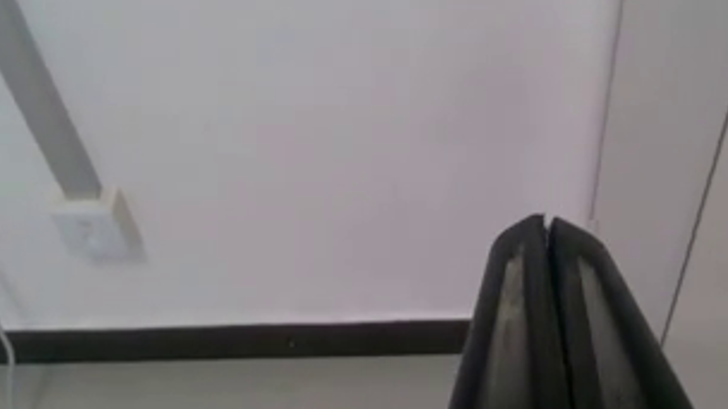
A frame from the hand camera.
> Is pixel (123, 132) set back farther from the camera than pixel (27, 352)?
no
> Is pixel (197, 147) set back farther from the camera than pixel (319, 338)?
no
> Pixel (391, 288): less than 2400 millimeters from camera?
yes
